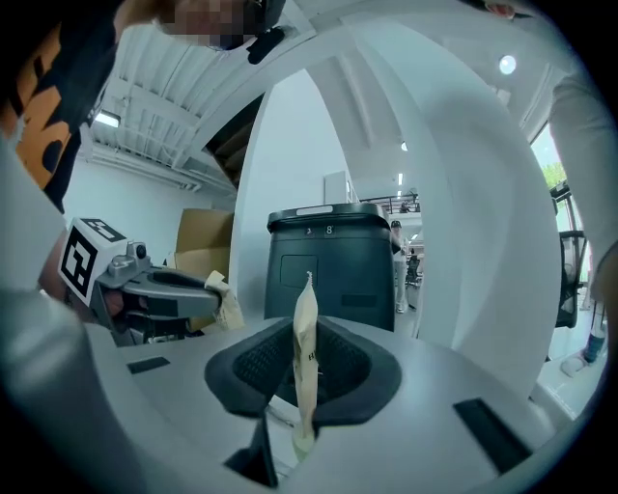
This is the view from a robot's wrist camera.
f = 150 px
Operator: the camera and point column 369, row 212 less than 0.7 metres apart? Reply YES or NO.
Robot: YES
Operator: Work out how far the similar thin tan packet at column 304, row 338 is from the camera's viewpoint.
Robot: The camera is 0.10 metres from the similar thin tan packet at column 304, row 338.
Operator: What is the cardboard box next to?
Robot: A white wall or panel
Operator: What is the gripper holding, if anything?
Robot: The gripper is holding a thin, pale tan packet upright between its dark jaws.
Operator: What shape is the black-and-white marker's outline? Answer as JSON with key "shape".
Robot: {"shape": "square"}
